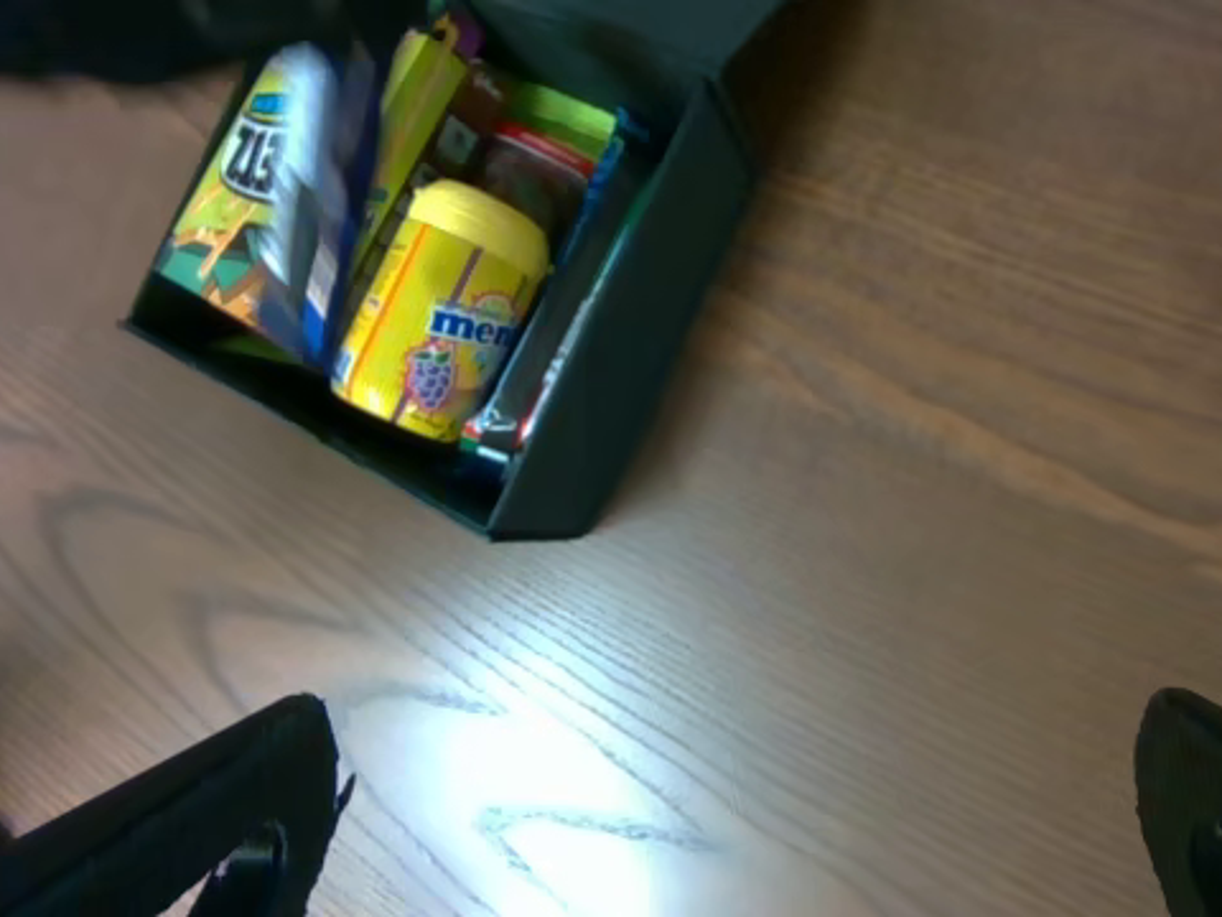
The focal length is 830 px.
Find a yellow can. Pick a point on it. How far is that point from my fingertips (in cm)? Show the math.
Where the fingertips would meet: at (721, 757), depth ≈ 9.5 cm
Yellow can: at (439, 319), depth ≈ 30.6 cm
Forward = object depth − fingertip depth = 30.6 − 9.5 = 21.1 cm
Right of the fingertips ≈ -10.5 cm
Down from the fingertips ≈ -8.5 cm
Straight-line distance = √(forward² + right² + down²) = √(21.1² + (-10.5)² + (-8.5)²) = 25.1 cm
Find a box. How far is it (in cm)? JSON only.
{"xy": [637, 54], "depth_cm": 30.0}
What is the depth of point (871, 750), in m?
0.33
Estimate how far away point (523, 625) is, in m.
0.37
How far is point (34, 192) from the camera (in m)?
0.47
